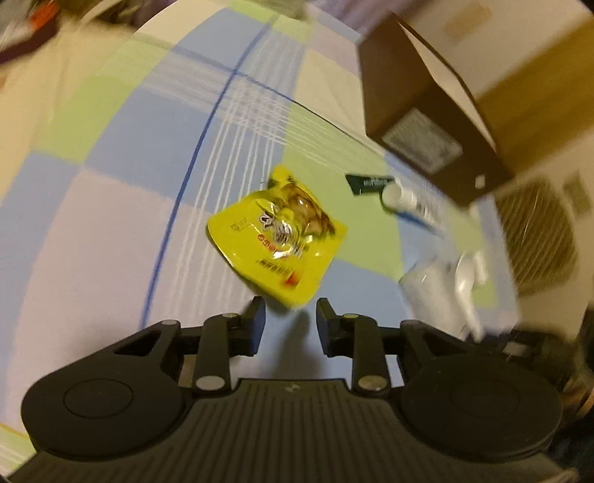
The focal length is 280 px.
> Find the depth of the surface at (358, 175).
27.4 centimeters.
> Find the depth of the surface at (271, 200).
19.3 centimeters.
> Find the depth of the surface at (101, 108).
15.7 centimeters.
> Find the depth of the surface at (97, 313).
11.7 centimeters.
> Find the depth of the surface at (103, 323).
11.7 centimeters.
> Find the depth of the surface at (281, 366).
16.1 centimeters.
